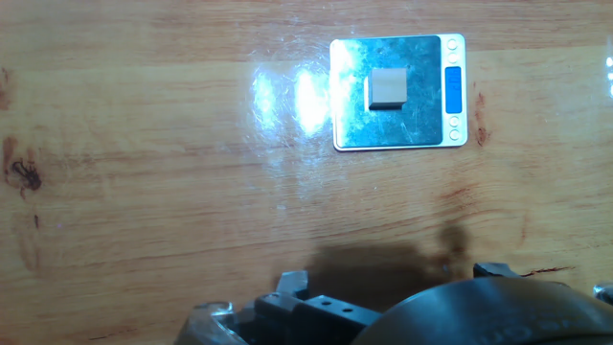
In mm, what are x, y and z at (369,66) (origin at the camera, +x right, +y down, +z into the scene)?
(53, -102, 406)

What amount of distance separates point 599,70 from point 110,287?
1.714 feet

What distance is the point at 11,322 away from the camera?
0.428 m

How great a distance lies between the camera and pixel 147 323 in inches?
16.91

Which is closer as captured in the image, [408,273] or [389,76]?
[389,76]

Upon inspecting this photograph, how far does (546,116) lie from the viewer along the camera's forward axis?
424 millimetres

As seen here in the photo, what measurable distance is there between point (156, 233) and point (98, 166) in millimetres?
87

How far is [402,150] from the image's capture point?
0.425 meters

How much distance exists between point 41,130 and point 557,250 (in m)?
0.519

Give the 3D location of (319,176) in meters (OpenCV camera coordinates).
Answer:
(0.006, 0.001, 0.426)

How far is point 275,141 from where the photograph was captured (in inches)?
16.74

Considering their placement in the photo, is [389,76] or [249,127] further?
[249,127]

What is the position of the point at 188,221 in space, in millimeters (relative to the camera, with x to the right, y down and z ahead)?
(-123, 46, 427)

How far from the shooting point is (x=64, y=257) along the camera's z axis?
1.404ft

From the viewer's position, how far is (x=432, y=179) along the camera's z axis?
16.75 inches

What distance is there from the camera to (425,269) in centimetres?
42.8

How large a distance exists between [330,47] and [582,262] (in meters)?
0.323

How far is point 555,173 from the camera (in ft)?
1.396

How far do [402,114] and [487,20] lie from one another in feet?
0.412

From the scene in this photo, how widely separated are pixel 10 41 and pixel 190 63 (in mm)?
178
